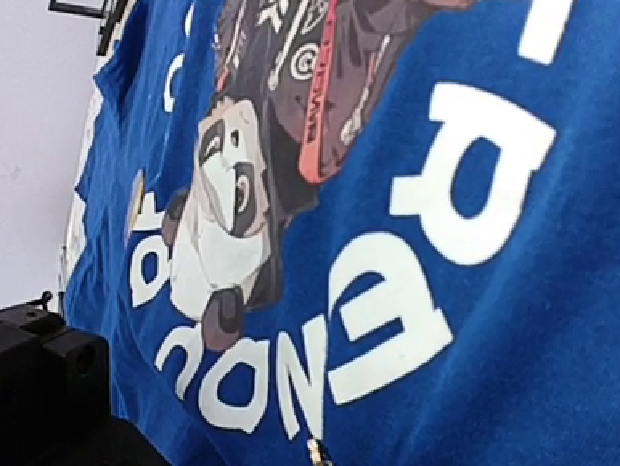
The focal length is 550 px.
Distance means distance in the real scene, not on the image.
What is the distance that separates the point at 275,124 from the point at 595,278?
10.5 centimetres

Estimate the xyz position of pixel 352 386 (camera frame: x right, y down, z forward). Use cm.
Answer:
(0.8, 3.1, 10.8)

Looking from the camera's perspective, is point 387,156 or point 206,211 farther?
point 206,211

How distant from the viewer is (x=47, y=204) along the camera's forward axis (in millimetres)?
707

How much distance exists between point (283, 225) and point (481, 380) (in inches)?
2.91

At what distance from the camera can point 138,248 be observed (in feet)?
0.826

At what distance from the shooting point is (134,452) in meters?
0.130

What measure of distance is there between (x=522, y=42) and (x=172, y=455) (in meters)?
0.176

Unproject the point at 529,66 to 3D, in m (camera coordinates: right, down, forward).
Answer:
(0.034, -0.026, 0.079)

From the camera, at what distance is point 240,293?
0.520 ft

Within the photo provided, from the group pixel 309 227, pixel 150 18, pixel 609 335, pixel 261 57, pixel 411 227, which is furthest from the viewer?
pixel 150 18

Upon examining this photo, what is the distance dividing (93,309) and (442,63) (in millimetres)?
324

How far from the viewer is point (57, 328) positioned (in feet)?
0.444

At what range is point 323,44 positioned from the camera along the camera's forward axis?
0.134 m

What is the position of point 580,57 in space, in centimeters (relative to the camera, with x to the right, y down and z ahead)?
(3.9, -2.6, 7.1)

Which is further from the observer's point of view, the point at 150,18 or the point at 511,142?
the point at 150,18

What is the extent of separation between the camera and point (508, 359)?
76mm

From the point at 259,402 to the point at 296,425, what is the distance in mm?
19

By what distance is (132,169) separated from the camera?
1.006 feet

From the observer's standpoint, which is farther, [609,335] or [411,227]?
[411,227]

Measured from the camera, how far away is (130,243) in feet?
0.870

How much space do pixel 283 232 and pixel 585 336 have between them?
0.087 m

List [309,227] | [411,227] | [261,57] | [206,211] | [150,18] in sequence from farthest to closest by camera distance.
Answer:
[150,18]
[206,211]
[261,57]
[309,227]
[411,227]
